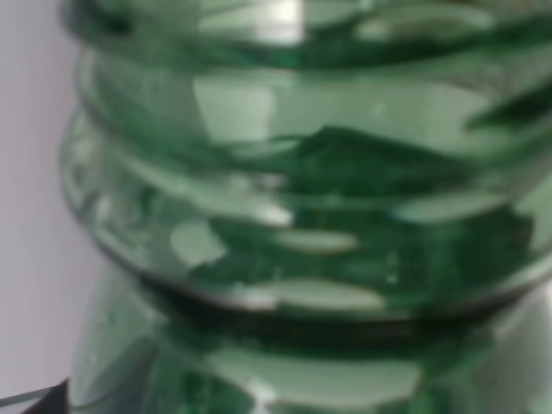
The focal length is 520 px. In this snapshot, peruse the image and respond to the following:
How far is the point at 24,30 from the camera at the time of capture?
283mm

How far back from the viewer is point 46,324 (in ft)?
1.181

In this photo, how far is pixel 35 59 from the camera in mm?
291
